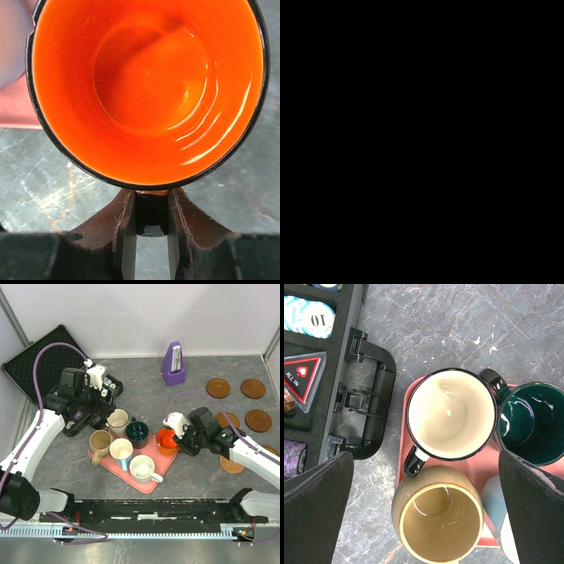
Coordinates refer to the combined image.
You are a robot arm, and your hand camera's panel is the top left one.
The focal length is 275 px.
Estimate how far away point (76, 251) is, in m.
0.039
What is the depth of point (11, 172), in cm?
24.2
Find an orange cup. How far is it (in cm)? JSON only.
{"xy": [148, 89], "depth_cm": 14.3}
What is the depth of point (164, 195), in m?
0.125
